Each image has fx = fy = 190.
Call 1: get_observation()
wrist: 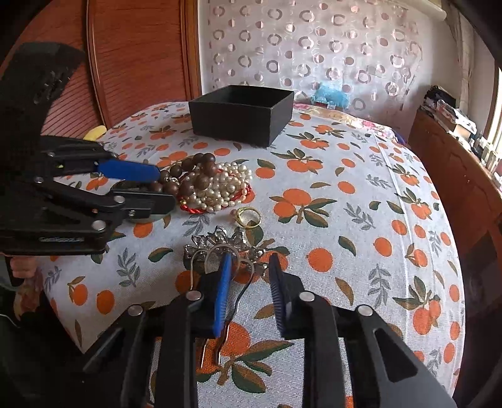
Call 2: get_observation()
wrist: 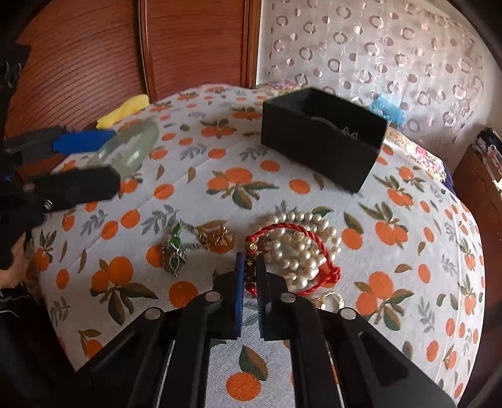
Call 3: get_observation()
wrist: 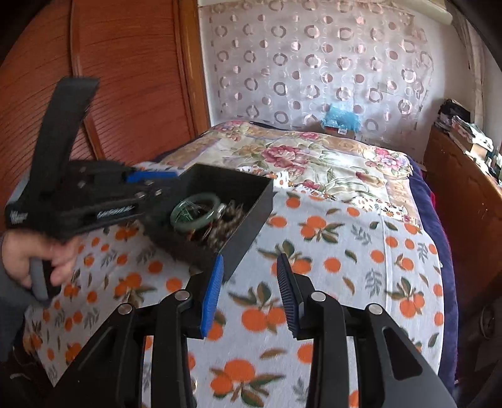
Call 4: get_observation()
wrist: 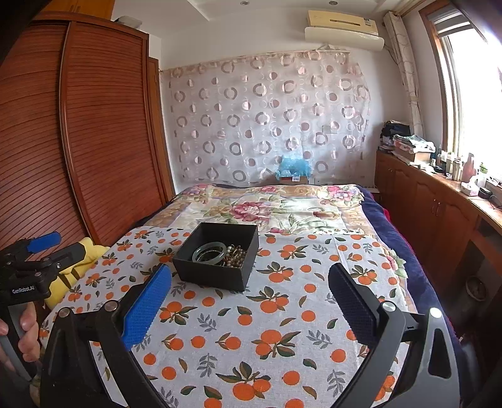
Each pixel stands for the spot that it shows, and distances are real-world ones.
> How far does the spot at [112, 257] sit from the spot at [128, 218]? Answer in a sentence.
The 3D distance between the spot at [128, 218] and the spot at [112, 257] comes to 30.0 in.
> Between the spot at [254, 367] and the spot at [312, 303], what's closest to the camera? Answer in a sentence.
Of the two, the spot at [254, 367] and the spot at [312, 303], the one nearest the camera is the spot at [254, 367].
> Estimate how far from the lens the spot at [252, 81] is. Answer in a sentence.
The distance from the camera to the spot at [252, 81] comes out to 67.9 in.
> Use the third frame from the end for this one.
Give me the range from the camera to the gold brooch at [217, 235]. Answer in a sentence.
The gold brooch at [217, 235] appears at a camera distance of 5.8 in.
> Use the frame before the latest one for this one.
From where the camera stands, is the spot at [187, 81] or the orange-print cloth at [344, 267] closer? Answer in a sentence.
Of the spot at [187, 81] and the orange-print cloth at [344, 267], the shallower in depth is the orange-print cloth at [344, 267].
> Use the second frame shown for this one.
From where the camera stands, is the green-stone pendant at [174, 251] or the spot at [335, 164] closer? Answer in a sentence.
Of the green-stone pendant at [174, 251] and the spot at [335, 164], the lower depth value goes to the green-stone pendant at [174, 251].
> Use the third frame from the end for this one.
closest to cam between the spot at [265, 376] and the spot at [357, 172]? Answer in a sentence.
Of the two, the spot at [265, 376] and the spot at [357, 172], the one nearest the camera is the spot at [265, 376].
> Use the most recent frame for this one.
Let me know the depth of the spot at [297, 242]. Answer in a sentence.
Seen from the camera, the spot at [297, 242] lies at a depth of 16.3 in.
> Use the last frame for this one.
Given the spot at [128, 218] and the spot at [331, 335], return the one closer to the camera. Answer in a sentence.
Comparing the spot at [128, 218] with the spot at [331, 335], the nearer to the camera is the spot at [331, 335].
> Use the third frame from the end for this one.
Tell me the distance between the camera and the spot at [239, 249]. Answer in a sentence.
The estimated depth of the spot at [239, 249] from the camera is 5.5 in.
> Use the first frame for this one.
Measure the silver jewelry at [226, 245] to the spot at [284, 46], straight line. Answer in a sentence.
Measured point to point, the silver jewelry at [226, 245] and the spot at [284, 46] are 84.0 in apart.
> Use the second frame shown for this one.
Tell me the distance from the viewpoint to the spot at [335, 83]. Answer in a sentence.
The scene depth at the spot at [335, 83] is 58.9 in.
